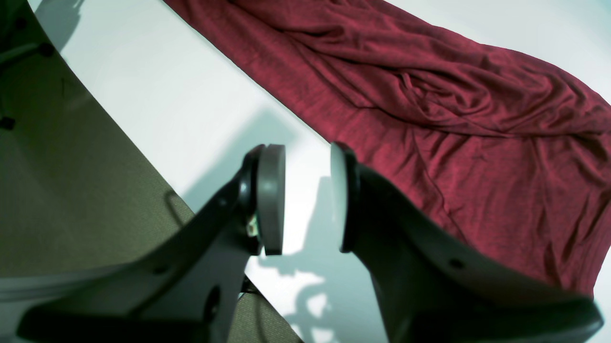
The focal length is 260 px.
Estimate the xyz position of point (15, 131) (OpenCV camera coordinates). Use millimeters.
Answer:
(-1226, -172, 1083)

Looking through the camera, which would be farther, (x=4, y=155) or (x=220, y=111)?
(x=4, y=155)

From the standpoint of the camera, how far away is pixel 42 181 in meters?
1.038

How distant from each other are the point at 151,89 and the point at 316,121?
19.9cm

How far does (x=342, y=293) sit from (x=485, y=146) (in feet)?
0.680

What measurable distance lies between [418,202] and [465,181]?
53 millimetres

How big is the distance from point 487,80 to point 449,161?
0.318 ft

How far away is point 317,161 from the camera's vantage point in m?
0.279

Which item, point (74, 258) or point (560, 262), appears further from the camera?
point (74, 258)

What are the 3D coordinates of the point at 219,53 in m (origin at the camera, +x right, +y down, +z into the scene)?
(-0.104, -0.142, 0.313)

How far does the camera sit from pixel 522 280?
5.1 cm

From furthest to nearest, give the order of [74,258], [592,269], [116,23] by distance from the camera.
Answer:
[74,258] > [116,23] > [592,269]

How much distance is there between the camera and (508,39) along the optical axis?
0.983ft

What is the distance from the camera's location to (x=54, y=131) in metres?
1.077

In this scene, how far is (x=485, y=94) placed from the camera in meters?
0.269

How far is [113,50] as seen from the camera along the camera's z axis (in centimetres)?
32.1

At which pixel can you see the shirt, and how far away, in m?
(454, 119), 0.259 m

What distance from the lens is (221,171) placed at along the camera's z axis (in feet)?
0.926
